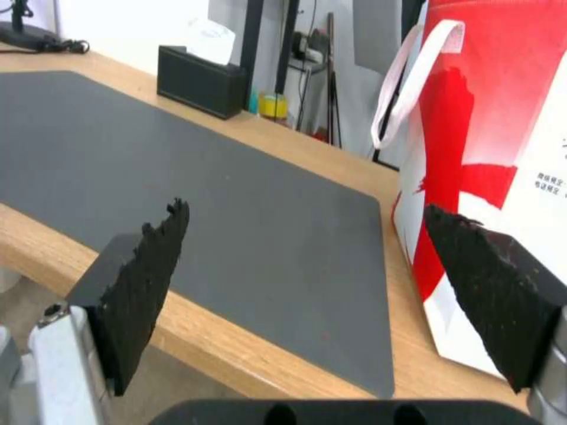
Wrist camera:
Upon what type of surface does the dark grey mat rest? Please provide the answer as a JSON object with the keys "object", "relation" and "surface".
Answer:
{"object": "dark grey mat", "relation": "on", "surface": "wooden tabletop"}
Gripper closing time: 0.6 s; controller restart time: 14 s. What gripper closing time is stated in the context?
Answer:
0.6 s
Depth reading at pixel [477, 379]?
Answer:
0.301 m
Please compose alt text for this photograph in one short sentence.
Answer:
An open gripper with black fingers faces a table holding a dark mat, a tissue box and a red and white bag.
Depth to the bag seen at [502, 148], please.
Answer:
0.257 m
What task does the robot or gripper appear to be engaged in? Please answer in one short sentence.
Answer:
The gripper is open above a table, but no specific task is evident from this image alone.
